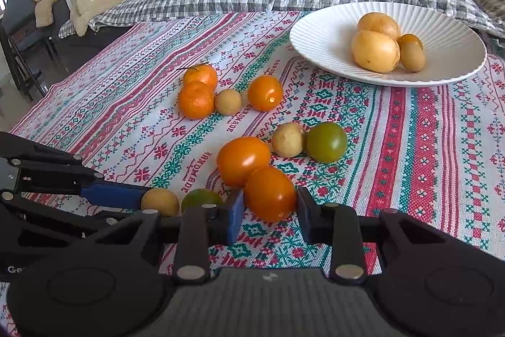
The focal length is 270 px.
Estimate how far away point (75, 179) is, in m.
0.142
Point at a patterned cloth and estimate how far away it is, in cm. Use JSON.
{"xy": [463, 156], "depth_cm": 16.4}
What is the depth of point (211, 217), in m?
0.101
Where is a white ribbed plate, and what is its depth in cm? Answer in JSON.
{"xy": [455, 51], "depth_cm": 22.6}
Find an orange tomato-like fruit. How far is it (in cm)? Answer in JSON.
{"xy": [242, 156], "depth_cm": 17.7}
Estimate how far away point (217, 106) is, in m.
0.250
